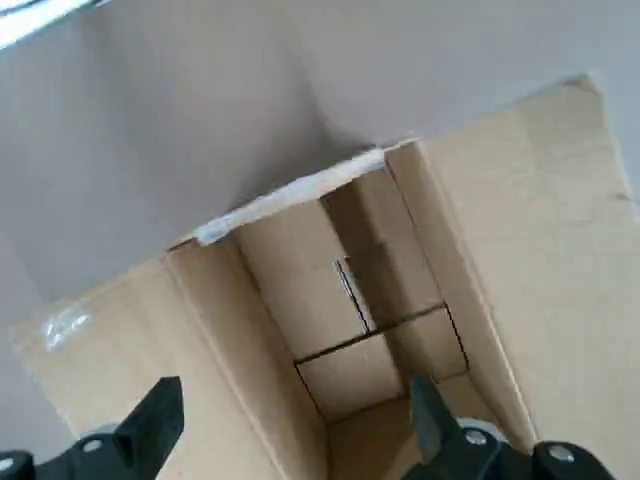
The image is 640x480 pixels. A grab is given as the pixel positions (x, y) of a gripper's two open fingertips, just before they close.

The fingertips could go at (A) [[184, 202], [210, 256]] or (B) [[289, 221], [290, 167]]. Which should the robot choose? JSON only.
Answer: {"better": "B", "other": "off_balance"}

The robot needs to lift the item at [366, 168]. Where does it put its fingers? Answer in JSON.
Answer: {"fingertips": [[279, 174], [297, 216]]}

